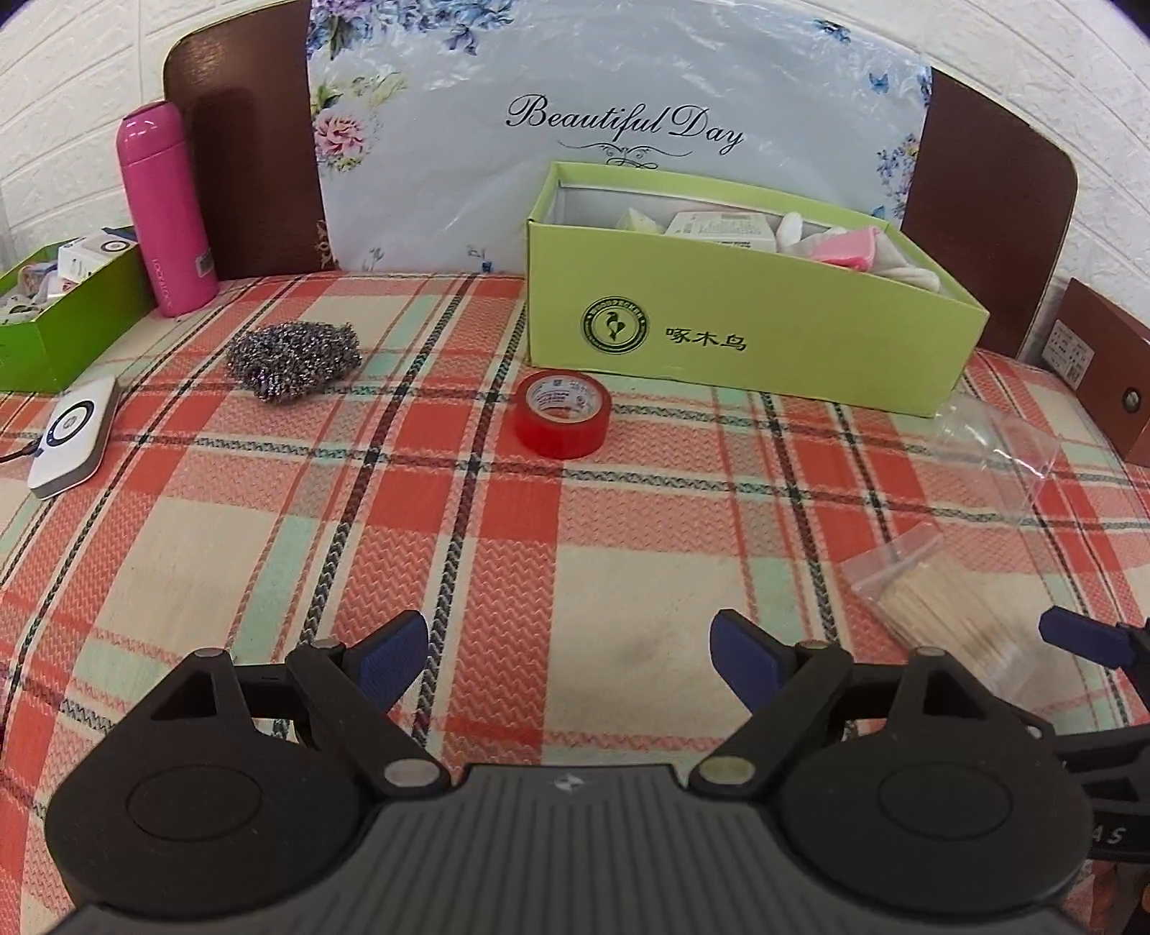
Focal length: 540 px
- Would you advise leaving a bigger empty area for the red tape roll at (560, 413) than for the green box at (824, 332) on a desk? Answer in JSON.
- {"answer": "no"}
- Turned a quarter turn clockwise, would the red tape roll at (560, 413) sit above the pink bottle at (157, 186) in the picture? Answer in JSON.
- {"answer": "no"}
- In this frame rotated by 180 degrees, is the red tape roll at (560, 413) to the right or left of the pink bottle at (157, 186)? Answer in JSON.
- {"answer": "left"}
- If you pull the checked cloth at (241, 523) toward the centre of the photo, on which side of it are you, left or right? Answer in JSON.
- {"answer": "right"}
- If a hand at the photo's centre reaches for the green box at (824, 332), does it go left or right? Answer in JSON.
- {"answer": "right"}
- Which item needs only a narrow doorway for the arm to carry it through, the red tape roll at (560, 413) or the green box at (824, 332)? Answer in JSON.
- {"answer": "the red tape roll"}
